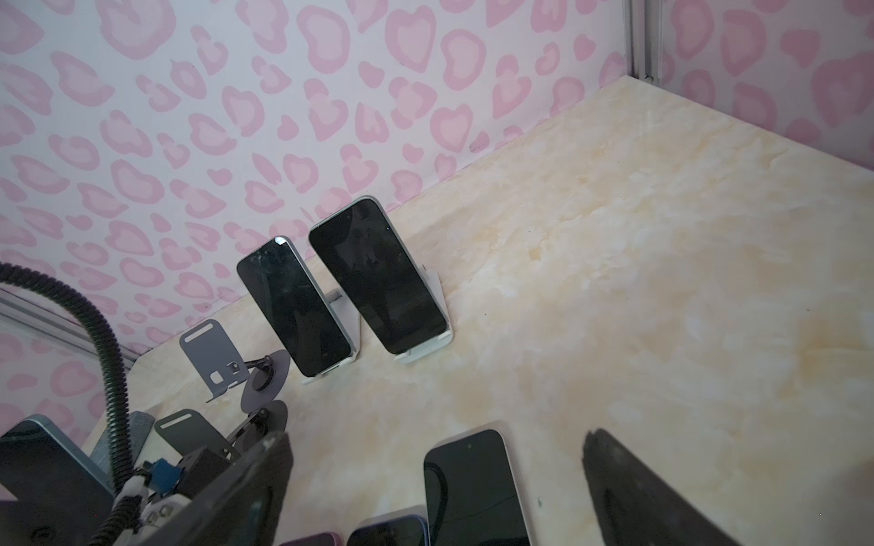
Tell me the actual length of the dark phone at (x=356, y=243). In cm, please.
14 cm, roughly.
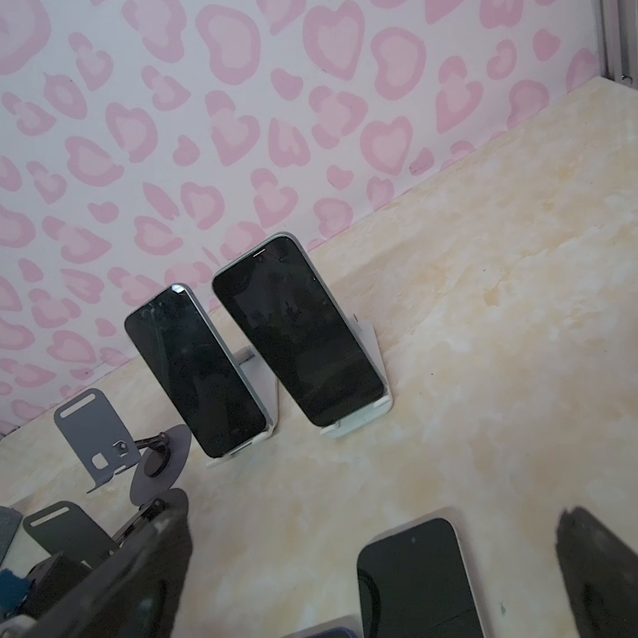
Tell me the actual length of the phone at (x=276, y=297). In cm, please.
14 cm, roughly.
